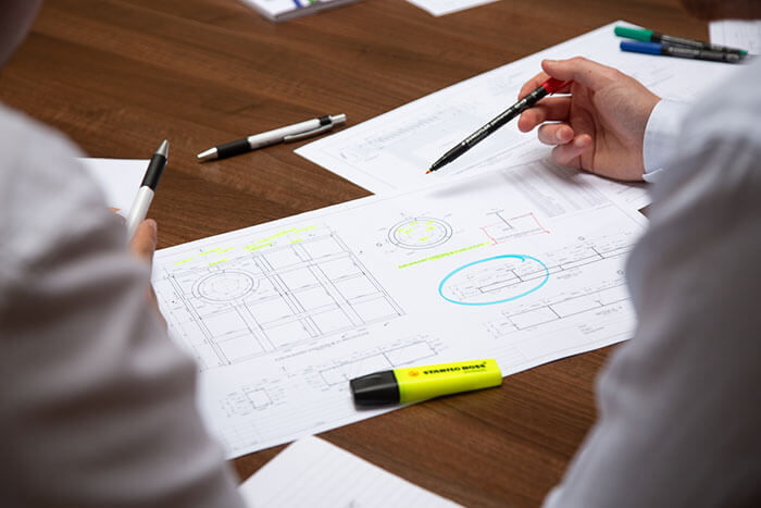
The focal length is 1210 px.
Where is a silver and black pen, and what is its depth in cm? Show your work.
Pixel: (273, 137)
Edges: (197, 157), (345, 118)
Apparent size = sqrt((345 - 197)^2 + (157 - 118)^2) = 153 px
True size ≈ 13.4 cm
Depth = focal length * true size / apparent size = 1210 * 13.4 / 153 = 106.0 cm
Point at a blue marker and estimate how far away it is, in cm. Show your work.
Pixel: (678, 51)
Edges: (621, 45), (741, 59)
Apparent size = sqrt((741 - 621)^2 + (59 - 45)^2) = 121 px
True size ≈ 12.0 cm
Depth = focal length * true size / apparent size = 1210 * 12.0 / 121 = 120.0 cm
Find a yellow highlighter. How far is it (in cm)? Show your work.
Pixel: (424, 382)
Edges: (351, 392), (500, 372)
Apparent size = sqrt((500 - 351)^2 + (392 - 372)^2) = 150 px
True size ≈ 10.1 cm
Depth = focal length * true size / apparent size = 1210 * 10.1 / 150 = 81.5 cm
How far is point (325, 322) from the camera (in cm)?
86.8
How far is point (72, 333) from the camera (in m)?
0.585
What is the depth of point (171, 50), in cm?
120.1
